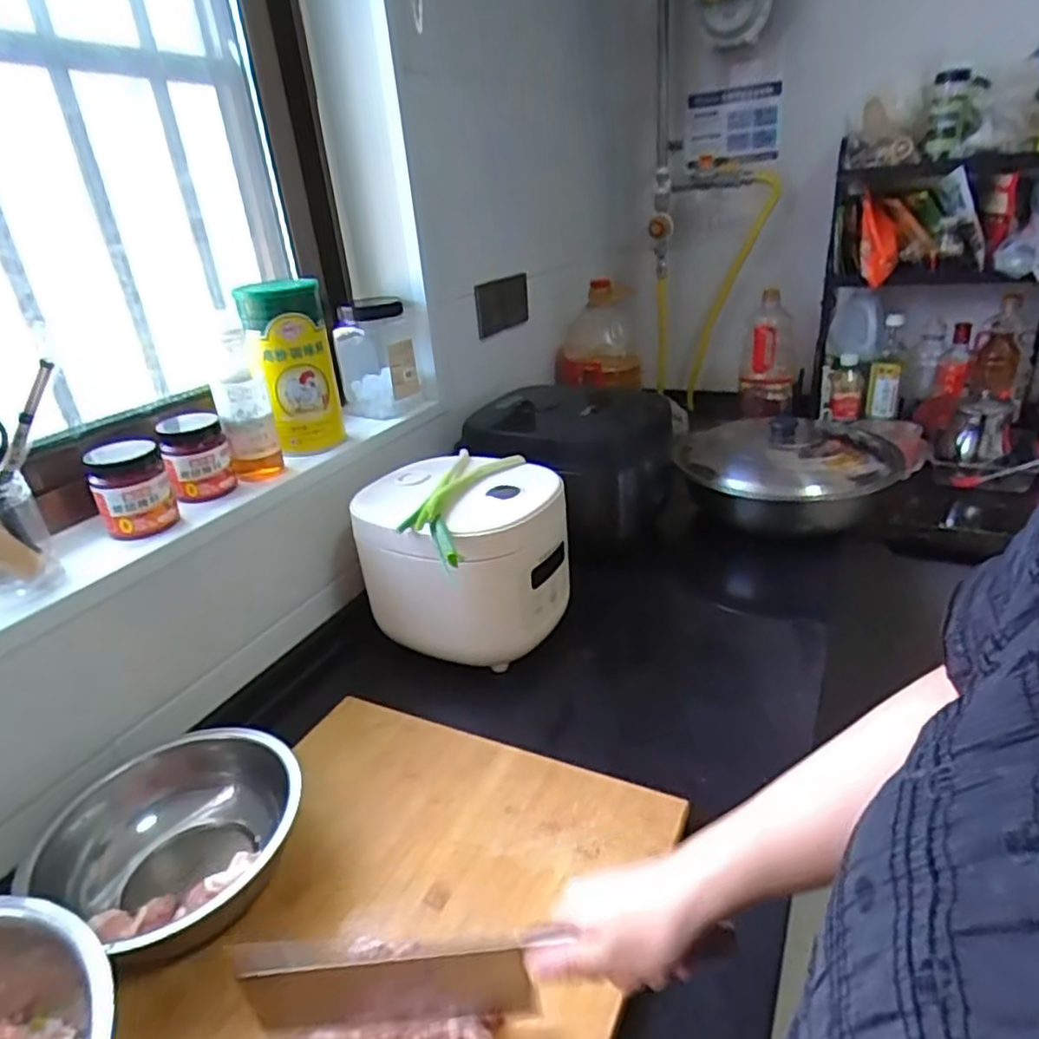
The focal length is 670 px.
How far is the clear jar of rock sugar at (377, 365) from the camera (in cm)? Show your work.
Edge pixels: (366, 298), (384, 419)
Physical size ≈ 18.2 cm
Apparent size = √((384 - 366)² + (419 - 298)²) = 122 px
Depth = focal length × physical size / apparent size = 670 × 18.2 / 122 = 100.0 cm
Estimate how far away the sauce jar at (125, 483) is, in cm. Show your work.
Edge pixels: (113, 442), (150, 536)
Physical size ≈ 10.2 cm
Apparent size = √((150 - 113)² + (536 - 442)²) = 101 px
Depth = focal length × physical size / apparent size = 670 × 10.2 / 101 = 67.7 cm
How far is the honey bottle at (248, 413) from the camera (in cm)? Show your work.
Edge pixels: (223, 331), (263, 480)
Physical size ≈ 18.1 cm
Apparent size = √((263 - 223)² + (480 - 331)²) = 154 px
Depth = focal length × physical size / apparent size = 670 × 18.1 / 154 = 78.7 cm
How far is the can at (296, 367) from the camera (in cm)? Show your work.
Edge pixels: (273, 280), (308, 455)
Physical size ≈ 22.2 cm
Apparent size = √((308 - 273)² + (455 - 280)²) = 178 px
Depth = focal length × physical size / apparent size = 670 × 22.2 / 178 = 83.6 cm
